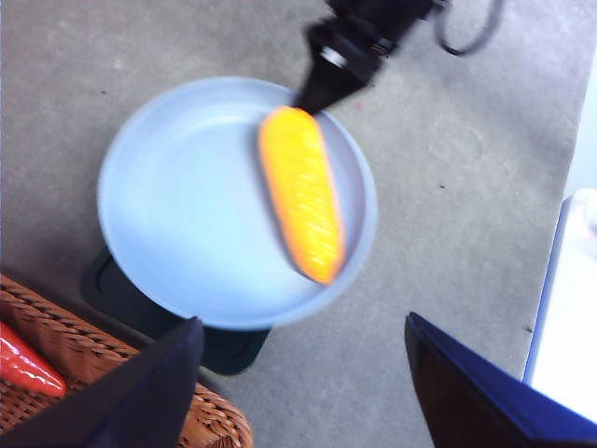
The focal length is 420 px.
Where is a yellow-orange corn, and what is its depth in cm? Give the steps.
Position in the image: (295, 163)
Endpoints: (281, 107), (325, 283)
Span in pixels = √((325 - 281)² + (283 - 107)²) = 181 px
Physical span ≈ 13.9 cm
Depth = focal length · physical span / span in pixels = 420 · 13.9 / 181 = 32.3 cm
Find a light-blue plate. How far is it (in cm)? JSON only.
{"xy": [189, 228], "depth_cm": 32.1}
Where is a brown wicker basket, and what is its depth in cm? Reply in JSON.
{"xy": [84, 352], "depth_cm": 30.2}
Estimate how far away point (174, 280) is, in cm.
30.4
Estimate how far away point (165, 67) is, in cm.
48.6
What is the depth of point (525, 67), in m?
0.560
